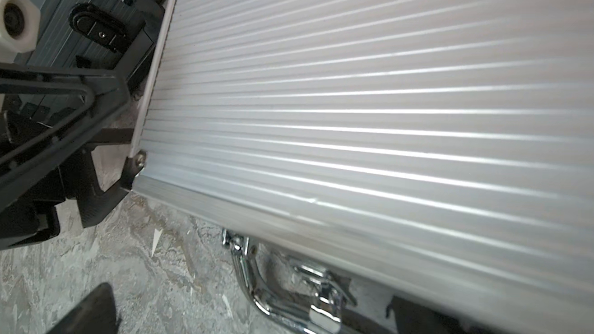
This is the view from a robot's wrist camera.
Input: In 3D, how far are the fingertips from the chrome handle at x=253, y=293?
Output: about 7.3 cm
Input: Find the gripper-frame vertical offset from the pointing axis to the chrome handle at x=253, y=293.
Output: 5.7 cm down
